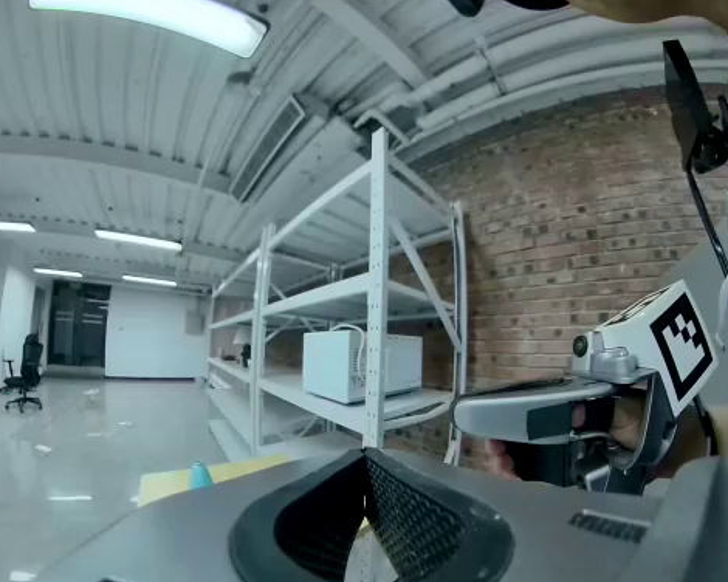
* **nearer of the spot at [462, 191] and the bottle located at [197, 472]:** the bottle located at [197, 472]
* **estimated depth of the spot at [352, 314]:** 1410 mm
* **farther target (the spot at [372, 441], the spot at [479, 219]):** the spot at [479, 219]
* **farther from viewpoint the spot at [380, 330] vs the spot at [488, 308]:** the spot at [488, 308]
* **lens-to-spot at [245, 448] distance:** 1756 mm
* **est. distance the spot at [462, 191] to the spot at [488, 308]:** 694 mm
